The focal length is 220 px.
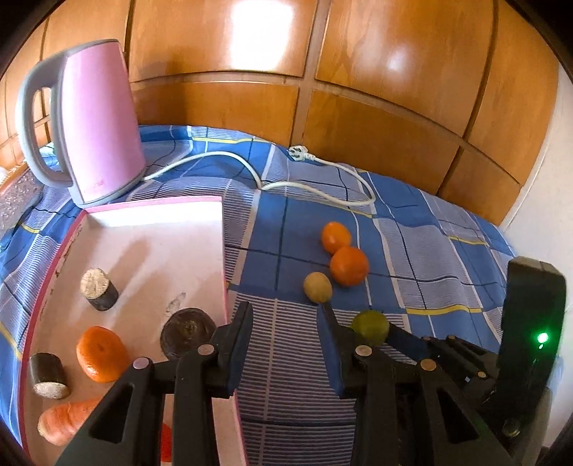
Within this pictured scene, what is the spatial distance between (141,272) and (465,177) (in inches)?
26.96

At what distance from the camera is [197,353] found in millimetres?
77

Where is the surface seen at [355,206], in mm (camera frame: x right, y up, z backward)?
(104, 63, -306)

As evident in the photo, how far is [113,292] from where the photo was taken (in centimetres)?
14.5

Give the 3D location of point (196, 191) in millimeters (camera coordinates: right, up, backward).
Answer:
(-112, 73, -259)

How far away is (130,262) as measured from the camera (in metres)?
0.180

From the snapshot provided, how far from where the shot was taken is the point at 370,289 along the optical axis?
0.711ft

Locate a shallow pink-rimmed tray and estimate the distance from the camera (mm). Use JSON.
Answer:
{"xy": [150, 247], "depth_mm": 197}

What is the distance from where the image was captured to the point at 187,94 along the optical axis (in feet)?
1.050

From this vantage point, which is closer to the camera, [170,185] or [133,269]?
[133,269]

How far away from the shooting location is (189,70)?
283 millimetres

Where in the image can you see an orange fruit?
(102,353)

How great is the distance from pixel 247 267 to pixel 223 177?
0.142 meters

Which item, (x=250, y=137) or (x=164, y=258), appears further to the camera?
(x=250, y=137)

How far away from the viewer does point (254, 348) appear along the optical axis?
0.503ft

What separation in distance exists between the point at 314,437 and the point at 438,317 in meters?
0.188

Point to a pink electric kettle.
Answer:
(100, 122)

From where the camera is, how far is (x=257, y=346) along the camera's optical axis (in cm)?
15.5

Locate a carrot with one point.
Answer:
(64, 423)

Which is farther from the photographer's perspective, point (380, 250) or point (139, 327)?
point (380, 250)

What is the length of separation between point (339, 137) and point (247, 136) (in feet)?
0.594
